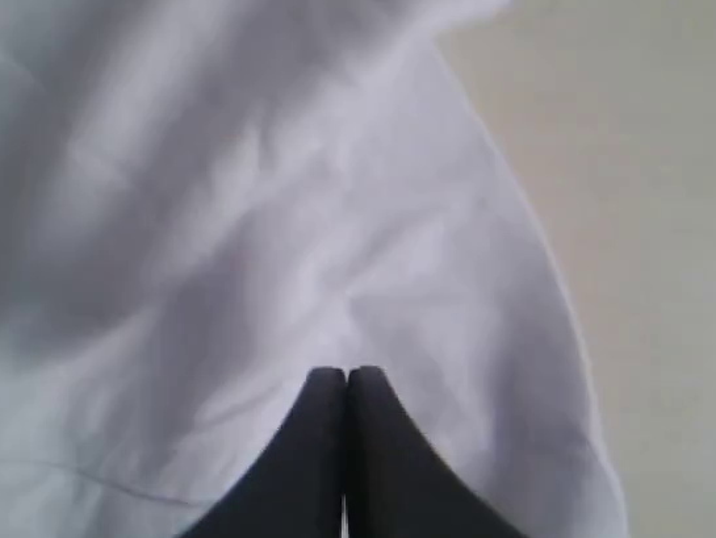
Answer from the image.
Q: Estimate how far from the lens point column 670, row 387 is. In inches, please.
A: 6.2 inches
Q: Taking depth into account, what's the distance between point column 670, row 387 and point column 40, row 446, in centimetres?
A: 15.4 centimetres
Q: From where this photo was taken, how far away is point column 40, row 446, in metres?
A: 0.164 metres
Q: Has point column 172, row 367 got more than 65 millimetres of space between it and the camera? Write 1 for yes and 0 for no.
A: 1
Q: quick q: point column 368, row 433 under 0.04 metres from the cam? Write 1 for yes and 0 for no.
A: 0
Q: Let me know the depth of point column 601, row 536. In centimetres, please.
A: 16.8 centimetres
